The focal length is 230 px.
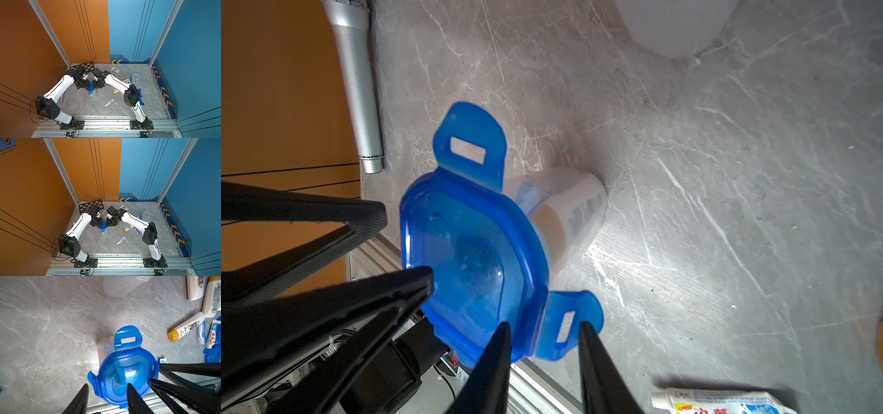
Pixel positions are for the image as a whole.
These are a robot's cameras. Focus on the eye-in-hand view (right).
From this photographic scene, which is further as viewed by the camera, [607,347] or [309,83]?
[309,83]

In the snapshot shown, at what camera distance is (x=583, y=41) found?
194mm

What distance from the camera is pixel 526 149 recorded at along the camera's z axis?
24.1cm

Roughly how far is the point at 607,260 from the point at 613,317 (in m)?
0.06

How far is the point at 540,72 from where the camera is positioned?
0.22 metres

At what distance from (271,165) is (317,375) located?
0.48 metres

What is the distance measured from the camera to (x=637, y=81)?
7.17 inches

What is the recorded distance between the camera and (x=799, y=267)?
161 millimetres

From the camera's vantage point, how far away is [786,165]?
153 mm

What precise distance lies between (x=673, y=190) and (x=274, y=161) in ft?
1.89

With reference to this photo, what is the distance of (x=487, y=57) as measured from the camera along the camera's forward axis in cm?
24.0

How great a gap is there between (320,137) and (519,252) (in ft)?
1.72

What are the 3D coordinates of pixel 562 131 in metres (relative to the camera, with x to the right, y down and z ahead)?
(0.016, -0.062, 0.220)

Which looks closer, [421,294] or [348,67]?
[421,294]

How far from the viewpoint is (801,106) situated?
0.14 meters

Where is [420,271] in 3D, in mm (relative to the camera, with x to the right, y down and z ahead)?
(-49, 25, 91)

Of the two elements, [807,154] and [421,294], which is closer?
[421,294]
